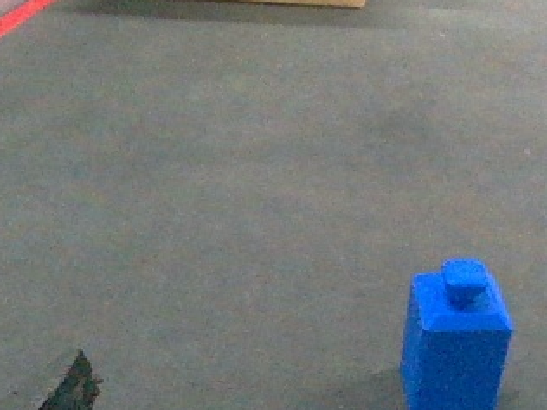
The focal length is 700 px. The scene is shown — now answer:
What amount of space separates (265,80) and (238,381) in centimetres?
51.3

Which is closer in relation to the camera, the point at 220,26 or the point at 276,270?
the point at 276,270

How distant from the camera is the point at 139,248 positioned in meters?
0.53

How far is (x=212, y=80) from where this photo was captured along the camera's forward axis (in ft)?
2.79

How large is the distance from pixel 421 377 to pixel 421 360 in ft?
0.04

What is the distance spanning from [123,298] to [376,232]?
195mm

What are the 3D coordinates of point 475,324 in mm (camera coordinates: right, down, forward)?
(98, 59, 335)

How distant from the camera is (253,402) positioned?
389 mm

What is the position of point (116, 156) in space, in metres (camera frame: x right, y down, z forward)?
(-0.144, -0.044, 0.668)

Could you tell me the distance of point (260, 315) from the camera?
0.45 metres

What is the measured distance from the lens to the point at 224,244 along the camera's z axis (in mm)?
530

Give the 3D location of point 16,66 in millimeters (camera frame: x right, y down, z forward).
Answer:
(-310, -168, 891)

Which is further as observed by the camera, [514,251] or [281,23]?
[281,23]

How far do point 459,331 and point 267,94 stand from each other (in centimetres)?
52.0

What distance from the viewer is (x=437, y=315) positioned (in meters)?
0.34

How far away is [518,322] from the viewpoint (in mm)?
441

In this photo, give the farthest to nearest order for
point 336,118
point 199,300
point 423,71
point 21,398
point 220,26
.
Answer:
point 220,26
point 423,71
point 336,118
point 199,300
point 21,398

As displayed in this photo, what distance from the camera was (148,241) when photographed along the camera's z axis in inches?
21.06

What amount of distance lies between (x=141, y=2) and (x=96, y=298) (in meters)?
0.81

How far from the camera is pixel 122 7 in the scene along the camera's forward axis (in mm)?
1140

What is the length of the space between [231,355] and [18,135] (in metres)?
0.40

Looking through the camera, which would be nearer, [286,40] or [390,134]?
[390,134]

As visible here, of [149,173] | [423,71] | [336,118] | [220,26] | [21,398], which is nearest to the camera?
[21,398]
